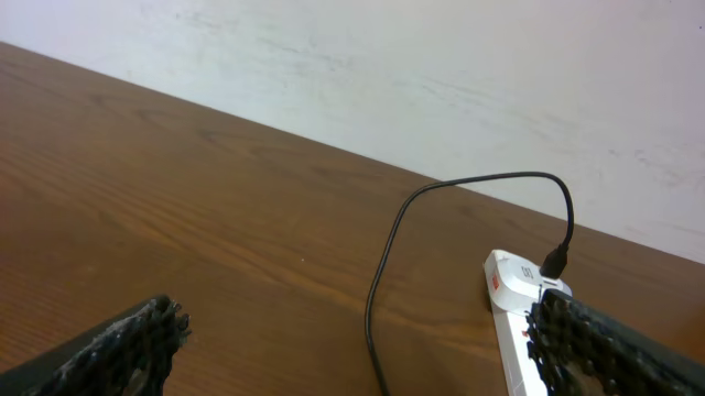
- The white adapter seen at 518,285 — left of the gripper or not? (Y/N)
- N
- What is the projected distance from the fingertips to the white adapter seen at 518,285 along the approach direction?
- 19.0 centimeters or so.
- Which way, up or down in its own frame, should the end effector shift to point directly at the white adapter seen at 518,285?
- Shift down.
